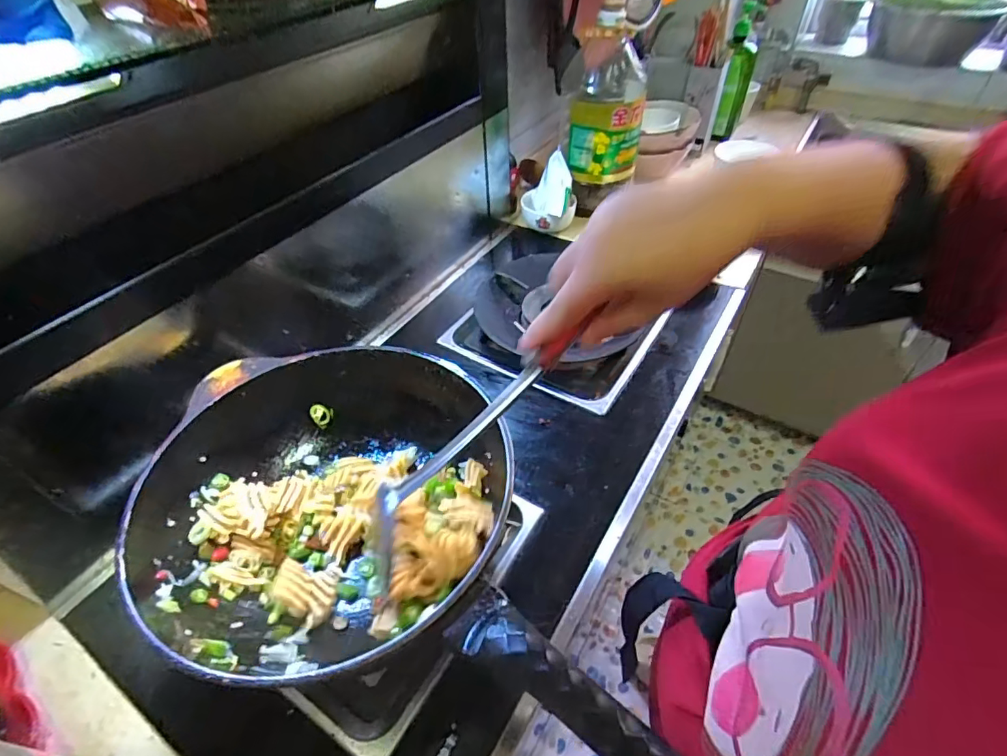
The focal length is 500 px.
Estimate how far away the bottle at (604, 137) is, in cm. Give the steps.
Opposite edges: (612, 54), (588, 215)
Actual span ≈ 30.9 cm
Span in pixels = √((612 − 588)² + (215 − 54)²) = 163 px
Distance = focal length × actual span / span in pixels = 500 × 30.9 / 163 = 94.8 cm
